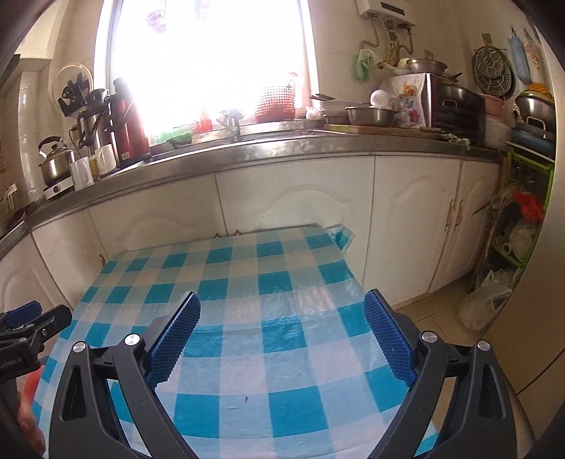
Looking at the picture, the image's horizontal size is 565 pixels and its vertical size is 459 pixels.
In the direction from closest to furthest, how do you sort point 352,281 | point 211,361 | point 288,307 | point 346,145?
point 211,361, point 288,307, point 352,281, point 346,145

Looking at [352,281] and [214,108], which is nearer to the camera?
[352,281]

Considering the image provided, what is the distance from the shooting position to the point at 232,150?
422mm

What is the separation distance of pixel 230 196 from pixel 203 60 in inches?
34.32

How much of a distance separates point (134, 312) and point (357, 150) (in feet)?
1.892

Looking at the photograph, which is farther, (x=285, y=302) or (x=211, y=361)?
(x=285, y=302)

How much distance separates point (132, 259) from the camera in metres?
0.458

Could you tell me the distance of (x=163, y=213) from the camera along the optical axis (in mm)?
476

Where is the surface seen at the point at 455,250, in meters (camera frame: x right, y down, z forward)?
(0.767, 0.077, 0.746)

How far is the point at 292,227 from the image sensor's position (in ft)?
1.826

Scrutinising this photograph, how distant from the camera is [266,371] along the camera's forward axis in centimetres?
21.6

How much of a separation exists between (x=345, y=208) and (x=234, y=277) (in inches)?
13.42

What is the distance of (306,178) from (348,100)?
26.67 inches

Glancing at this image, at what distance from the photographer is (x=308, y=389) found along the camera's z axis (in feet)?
0.624

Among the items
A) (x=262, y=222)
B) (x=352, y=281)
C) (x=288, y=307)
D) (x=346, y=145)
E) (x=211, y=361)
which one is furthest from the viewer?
(x=262, y=222)

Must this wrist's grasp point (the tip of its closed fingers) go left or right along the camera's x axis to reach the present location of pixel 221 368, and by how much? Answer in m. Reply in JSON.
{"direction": "left", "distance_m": 0.076}

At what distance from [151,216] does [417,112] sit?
3.251ft

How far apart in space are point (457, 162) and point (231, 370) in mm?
842

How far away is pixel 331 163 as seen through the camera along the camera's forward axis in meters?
0.494

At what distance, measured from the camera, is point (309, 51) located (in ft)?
2.598

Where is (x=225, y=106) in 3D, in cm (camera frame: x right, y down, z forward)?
(-26.9, -58.6, 85.5)

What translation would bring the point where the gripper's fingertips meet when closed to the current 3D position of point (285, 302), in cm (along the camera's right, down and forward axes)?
(0.2, 6.8, 19.1)

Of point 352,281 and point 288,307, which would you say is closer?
point 288,307

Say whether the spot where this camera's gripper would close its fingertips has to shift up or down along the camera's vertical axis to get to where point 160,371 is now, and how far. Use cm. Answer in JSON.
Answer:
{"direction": "down", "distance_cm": 2.0}

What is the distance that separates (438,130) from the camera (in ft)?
1.784

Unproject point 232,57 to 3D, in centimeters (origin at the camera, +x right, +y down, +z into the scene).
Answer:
(-25.6, -87.9, 79.7)

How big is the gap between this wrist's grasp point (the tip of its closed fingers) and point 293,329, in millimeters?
170
